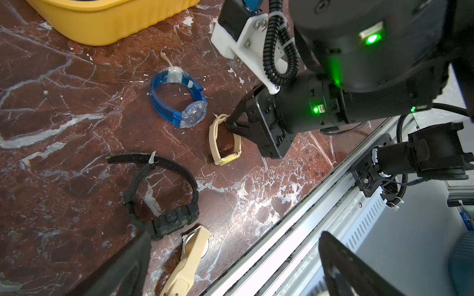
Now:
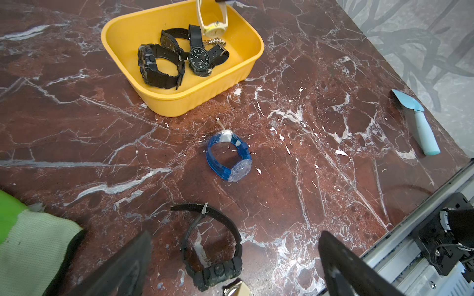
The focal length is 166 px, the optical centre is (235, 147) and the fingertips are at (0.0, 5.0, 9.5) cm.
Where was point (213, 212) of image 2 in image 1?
[164, 162]
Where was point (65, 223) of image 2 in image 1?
out of view
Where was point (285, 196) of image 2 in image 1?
[245, 142]
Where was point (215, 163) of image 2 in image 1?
[163, 108]
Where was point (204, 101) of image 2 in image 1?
[142, 28]
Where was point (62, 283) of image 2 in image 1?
out of view
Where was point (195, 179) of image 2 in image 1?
[139, 127]
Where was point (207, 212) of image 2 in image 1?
[156, 161]
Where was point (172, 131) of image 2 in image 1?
[98, 66]
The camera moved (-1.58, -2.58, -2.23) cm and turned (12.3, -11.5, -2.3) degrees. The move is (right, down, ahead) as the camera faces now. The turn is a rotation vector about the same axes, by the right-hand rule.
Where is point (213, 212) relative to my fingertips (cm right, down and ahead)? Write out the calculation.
In image 1: (164, 162)
Lens distortion: small, but non-square pixels can throw off triangulation
Depth by eye ~ 22.7 cm
Right of the camera ~ -3.1 cm
Down from the camera ~ 8.4 cm
From the fingertips = (right, down, depth) - fingertips = (-3.1, 8.4, 22.7) - (0.0, 5.0, 9.5) = (-3.1, 3.4, 13.2) cm
If I closed now, would that point be between the fingertips? no
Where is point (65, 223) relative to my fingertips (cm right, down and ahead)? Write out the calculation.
In image 1: out of view, so can't triangulate
Depth by eye ~ 18.5 cm
Right of the camera ~ -19.1 cm
Down from the camera ~ 8.0 cm
From the fingertips = (right, down, depth) - fingertips = (-19.1, 8.0, 18.5) - (0.0, 5.0, 9.5) = (-19.1, 3.0, 9.0) cm
If I closed now, would that point be between the fingertips? no
